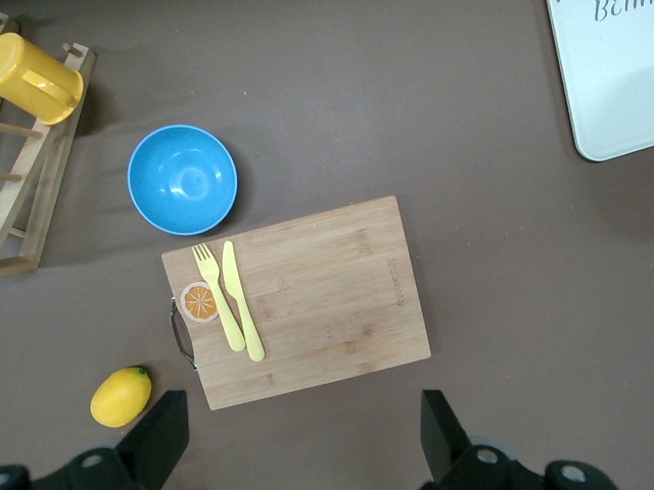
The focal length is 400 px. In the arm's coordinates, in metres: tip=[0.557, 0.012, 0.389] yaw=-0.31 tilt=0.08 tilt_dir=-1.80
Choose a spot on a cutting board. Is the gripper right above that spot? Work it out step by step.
Cutting board: pixel (328, 280)
Going straight down, the gripper lands at: (321, 249)
Offset right in the picture ≈ 0.009 m
Offset up in the picture ≈ -0.042 m
Picture right, in the arm's axes = (cos(yaw), sin(yaw)) = (cos(-0.31), sin(-0.31)) = (0.952, -0.305)
Picture up, in the arm's axes = (-sin(yaw), cos(yaw)) = (0.305, 0.952)
Move = offset right * picture right + offset up * picture up = 0.009 * (0.952, -0.305) + (-0.042) * (0.305, 0.952) = (-0.004, -0.043) m
Goal = tip + move = (0.557, 0.012) + (-0.004, -0.043) = (0.553, -0.031) m
Length of the move = sqrt((-0.004)^2 + (-0.043)^2) = 0.043 m
Lined up (within 0.02 m)? 0.043 >= 0.02, so no
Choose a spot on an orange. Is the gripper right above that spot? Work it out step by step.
Orange: pixel (198, 303)
Going straight down, the gripper lands at: (321, 249)
Offset right in the picture ≈ -0.169 m
Offset up in the picture ≈ -0.070 m
Picture right, in the arm's axes = (cos(yaw), sin(yaw)) = (cos(-0.31), sin(-0.31)) = (0.952, -0.305)
Picture up, in the arm's axes = (-sin(yaw), cos(yaw)) = (0.305, 0.952)
Move = offset right * picture right + offset up * picture up = -0.169 * (0.952, -0.305) + (-0.070) * (0.305, 0.952) = (-0.182, -0.015) m
Goal = tip + move = (0.557, 0.012) + (-0.182, -0.015) = (0.375, -0.003) m
Length of the move = sqrt((-0.182)^2 + (-0.015)^2) = 0.183 m
Lined up (within 0.02 m)? 0.183 >= 0.02, so no
